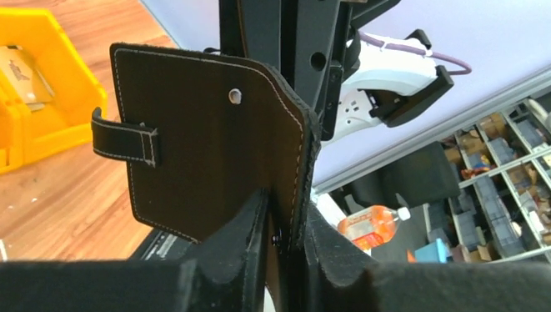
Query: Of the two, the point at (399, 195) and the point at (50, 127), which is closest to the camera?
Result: point at (50, 127)
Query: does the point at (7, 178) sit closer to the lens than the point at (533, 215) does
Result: yes
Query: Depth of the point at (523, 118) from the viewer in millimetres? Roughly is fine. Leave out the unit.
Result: 5443
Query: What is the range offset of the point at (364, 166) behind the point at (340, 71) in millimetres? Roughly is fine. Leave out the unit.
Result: 748
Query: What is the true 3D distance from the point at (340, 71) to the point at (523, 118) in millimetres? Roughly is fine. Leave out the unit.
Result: 6503
